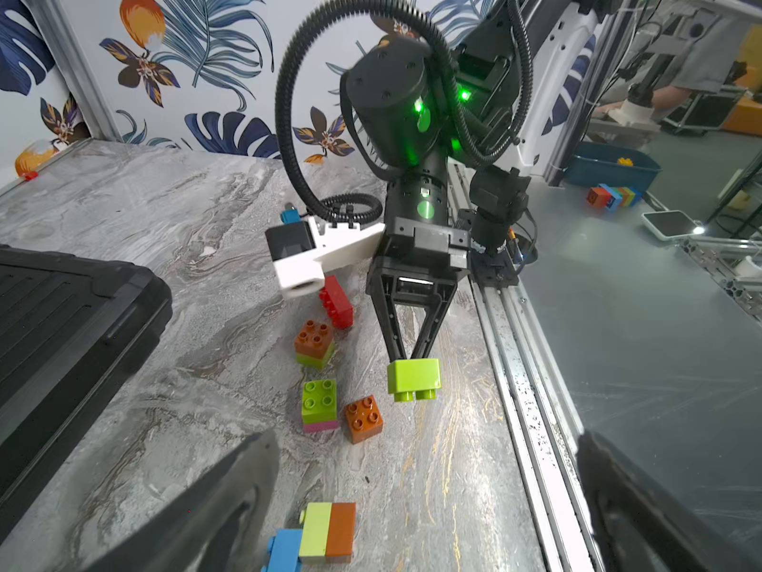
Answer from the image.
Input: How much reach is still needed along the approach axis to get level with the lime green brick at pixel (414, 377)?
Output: 11.3 centimeters
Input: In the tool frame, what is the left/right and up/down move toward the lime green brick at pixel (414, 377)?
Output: Left: 0.9 centimeters, down: 8.2 centimeters
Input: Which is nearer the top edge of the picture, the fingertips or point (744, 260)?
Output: Point (744, 260)
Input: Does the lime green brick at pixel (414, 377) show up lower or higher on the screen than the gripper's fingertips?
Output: Higher
